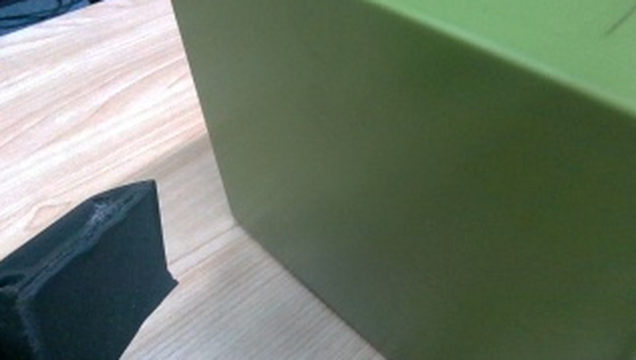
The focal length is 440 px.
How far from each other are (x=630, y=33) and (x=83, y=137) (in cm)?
25.6

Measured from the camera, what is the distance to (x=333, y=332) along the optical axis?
6.59 inches

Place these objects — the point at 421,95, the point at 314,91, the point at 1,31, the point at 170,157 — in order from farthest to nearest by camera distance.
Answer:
1. the point at 1,31
2. the point at 170,157
3. the point at 314,91
4. the point at 421,95

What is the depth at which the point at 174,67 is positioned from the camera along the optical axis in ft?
0.963

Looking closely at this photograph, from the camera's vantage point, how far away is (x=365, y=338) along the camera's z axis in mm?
163

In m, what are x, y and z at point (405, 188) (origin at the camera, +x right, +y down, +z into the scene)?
(0.017, 0.002, 0.083)

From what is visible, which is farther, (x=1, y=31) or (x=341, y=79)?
(x=1, y=31)

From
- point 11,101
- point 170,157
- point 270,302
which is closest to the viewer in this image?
point 270,302

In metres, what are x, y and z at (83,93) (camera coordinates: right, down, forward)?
(-0.146, -0.054, 0.277)

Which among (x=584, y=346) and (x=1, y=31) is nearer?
(x=584, y=346)

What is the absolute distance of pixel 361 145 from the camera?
0.287ft

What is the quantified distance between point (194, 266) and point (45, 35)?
0.812ft

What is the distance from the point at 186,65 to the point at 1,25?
1.773 m

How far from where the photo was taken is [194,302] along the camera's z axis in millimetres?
178

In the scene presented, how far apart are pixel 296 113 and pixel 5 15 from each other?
204.6 cm

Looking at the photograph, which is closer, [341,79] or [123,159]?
[341,79]

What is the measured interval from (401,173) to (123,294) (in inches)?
2.17

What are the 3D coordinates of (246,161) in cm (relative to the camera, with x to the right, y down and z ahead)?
(-2.5, -0.6, 15.7)

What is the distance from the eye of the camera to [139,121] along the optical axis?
0.257 metres

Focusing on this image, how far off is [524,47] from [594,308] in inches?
1.58

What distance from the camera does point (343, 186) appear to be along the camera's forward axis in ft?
0.333

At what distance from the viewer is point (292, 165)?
0.121 meters

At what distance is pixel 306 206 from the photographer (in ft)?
0.425
